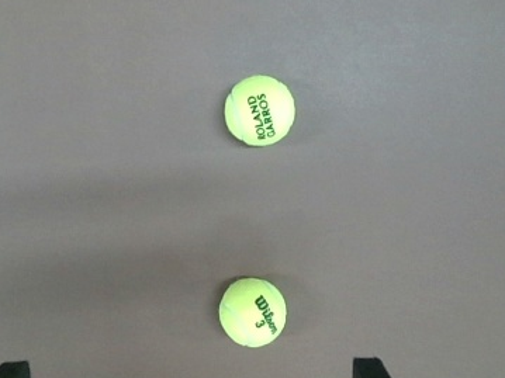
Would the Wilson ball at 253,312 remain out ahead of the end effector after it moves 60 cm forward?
no
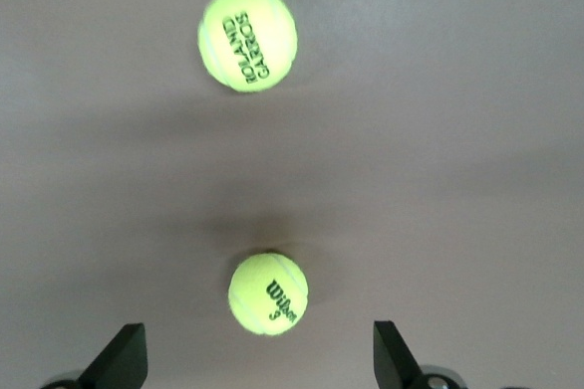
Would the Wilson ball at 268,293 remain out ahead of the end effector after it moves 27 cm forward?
no
